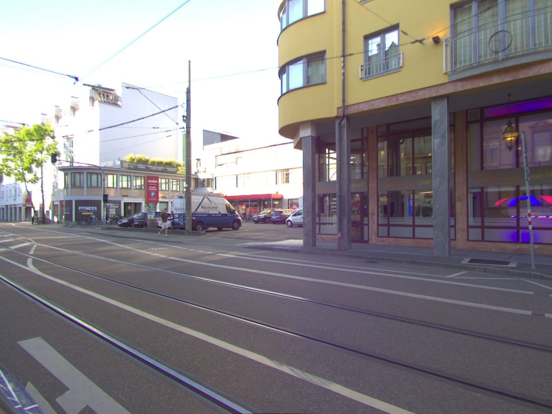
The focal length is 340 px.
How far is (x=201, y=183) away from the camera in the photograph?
49349mm

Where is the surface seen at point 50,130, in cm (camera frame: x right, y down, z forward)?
(-3346, -1107, 5099)

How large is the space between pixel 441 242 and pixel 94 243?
2234cm

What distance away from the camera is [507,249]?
11.9 m

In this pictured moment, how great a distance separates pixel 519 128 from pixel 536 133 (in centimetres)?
51

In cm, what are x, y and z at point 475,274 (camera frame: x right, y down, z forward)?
(542, 179, 936)

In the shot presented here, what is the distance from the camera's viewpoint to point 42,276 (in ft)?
30.8

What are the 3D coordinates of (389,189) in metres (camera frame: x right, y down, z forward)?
(4.82, -0.74, 14.66)

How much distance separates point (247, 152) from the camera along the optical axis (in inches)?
1793

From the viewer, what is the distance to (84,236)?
30114 mm

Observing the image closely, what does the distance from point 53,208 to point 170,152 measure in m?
22.1

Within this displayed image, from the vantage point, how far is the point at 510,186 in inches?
468

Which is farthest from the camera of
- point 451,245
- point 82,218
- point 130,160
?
point 130,160

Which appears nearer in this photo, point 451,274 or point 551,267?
point 451,274

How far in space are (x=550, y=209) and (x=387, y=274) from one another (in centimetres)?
741

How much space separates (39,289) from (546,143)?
49.7 ft

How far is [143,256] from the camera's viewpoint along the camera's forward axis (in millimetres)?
14738

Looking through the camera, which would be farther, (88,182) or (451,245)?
(88,182)

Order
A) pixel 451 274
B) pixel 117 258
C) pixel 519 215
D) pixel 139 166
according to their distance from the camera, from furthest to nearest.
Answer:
1. pixel 139 166
2. pixel 117 258
3. pixel 519 215
4. pixel 451 274

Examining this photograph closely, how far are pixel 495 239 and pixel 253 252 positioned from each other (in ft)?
31.3

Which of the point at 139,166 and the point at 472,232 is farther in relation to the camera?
the point at 139,166

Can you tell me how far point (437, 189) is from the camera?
44.0 ft

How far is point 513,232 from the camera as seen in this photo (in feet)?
38.7
